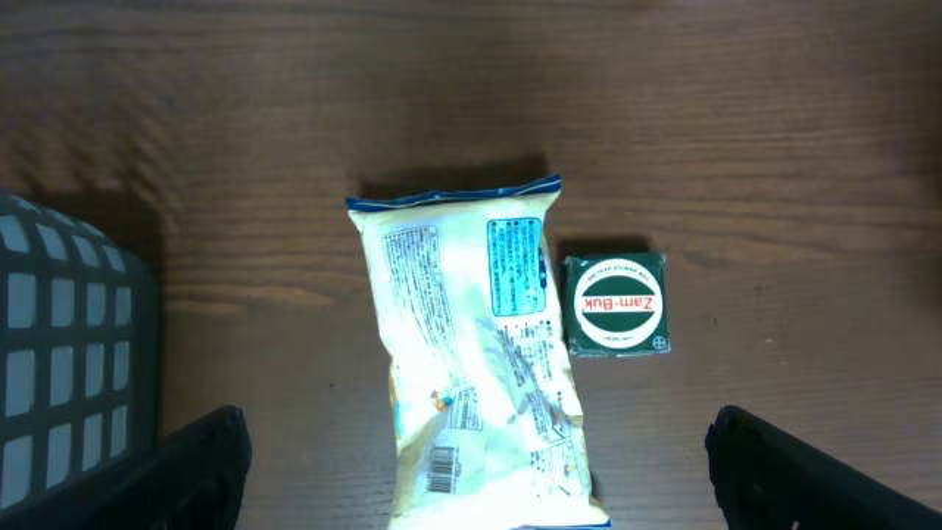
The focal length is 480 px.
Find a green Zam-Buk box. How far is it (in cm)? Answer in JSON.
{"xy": [615, 304], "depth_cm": 29.7}
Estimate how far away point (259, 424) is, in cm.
31.4
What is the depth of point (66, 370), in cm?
22.4
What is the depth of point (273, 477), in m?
0.310
